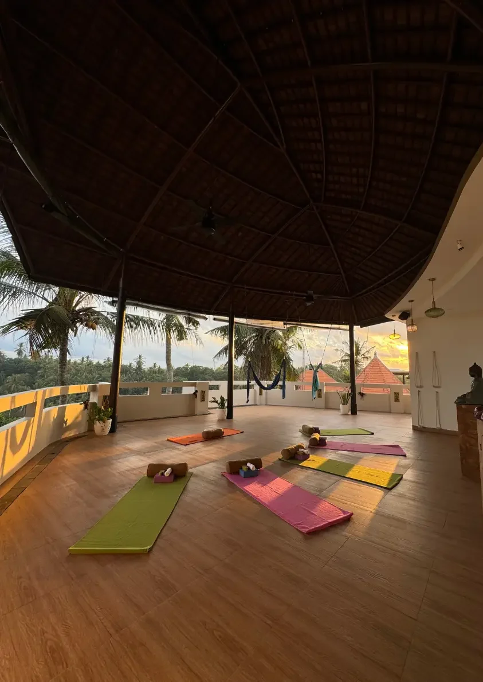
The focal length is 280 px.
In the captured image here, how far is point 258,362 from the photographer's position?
17.6 m

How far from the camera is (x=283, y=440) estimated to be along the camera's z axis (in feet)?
20.5

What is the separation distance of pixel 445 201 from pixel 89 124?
6.49 metres

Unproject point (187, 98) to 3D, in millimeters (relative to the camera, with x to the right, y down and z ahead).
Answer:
(-934, -4154, 4809)

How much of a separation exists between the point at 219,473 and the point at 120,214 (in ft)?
20.1

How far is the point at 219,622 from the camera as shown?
1546 millimetres

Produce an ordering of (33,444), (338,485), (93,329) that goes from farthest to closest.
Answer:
(93,329) → (33,444) → (338,485)

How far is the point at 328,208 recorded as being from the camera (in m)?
7.08

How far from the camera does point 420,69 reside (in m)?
3.12

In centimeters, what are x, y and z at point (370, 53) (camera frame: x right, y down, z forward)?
(156, -347, 338)

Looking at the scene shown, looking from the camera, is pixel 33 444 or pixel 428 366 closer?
pixel 33 444

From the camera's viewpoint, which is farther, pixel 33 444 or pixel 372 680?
pixel 33 444

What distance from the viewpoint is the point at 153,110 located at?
4914 mm

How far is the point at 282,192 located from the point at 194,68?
122 inches

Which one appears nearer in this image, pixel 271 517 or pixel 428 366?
pixel 271 517

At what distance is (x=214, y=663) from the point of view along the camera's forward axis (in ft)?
4.29

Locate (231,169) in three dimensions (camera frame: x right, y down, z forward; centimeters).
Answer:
(-23, -379, 621)

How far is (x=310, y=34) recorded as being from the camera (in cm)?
356

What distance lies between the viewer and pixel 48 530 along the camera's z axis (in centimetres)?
251

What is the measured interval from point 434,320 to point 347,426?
12.1 feet

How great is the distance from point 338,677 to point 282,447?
4392 mm

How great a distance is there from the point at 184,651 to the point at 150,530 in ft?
4.06

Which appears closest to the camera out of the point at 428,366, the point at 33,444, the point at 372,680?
the point at 372,680
